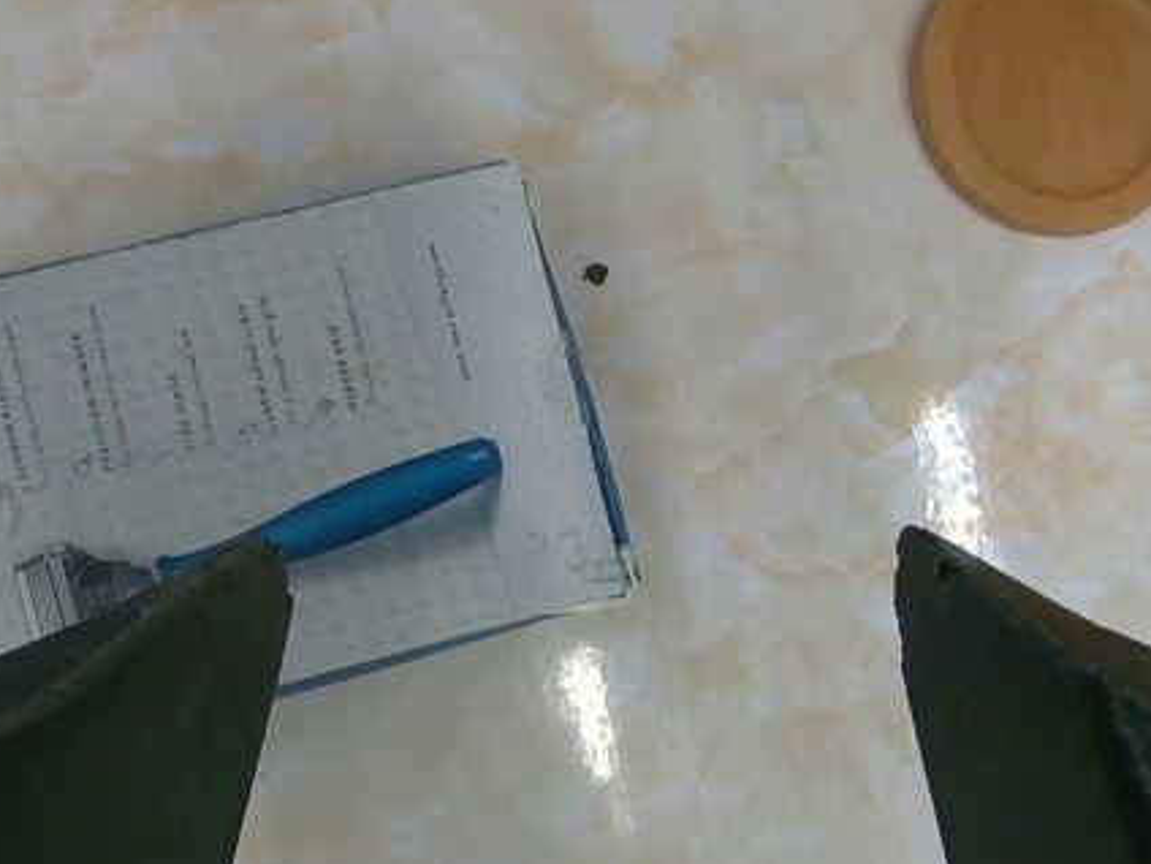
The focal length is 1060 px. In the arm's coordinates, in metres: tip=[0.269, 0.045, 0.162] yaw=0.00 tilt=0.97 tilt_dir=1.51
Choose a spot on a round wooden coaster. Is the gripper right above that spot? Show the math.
Round wooden coaster: pixel (1057, 85)
Where the gripper would land: (547, 548)
Error right in the picture ≈ 0.151 m
Error up in the picture ≈ 0.134 m
Picture right, in the arm's axes = (cos(yaw), sin(yaw)) = (cos(0.00), sin(0.00)) = (1.000, 0.000)
Picture up, in the arm's axes = (-sin(yaw), cos(yaw)) = (0.000, 1.000)
Move = error right × picture right + error up × picture up = 0.151 × (1.000, 0.000) + 0.134 × (0.000, 1.000) = (0.151, 0.134) m
Target = tip + move = (0.269, 0.045) + (0.151, 0.134) = (0.420, 0.179) m
Distance to move = √(0.151² + 0.134²) = 0.202 m
Lined up (within 0.02 m)? 0.202 ≥ 0.02, so no
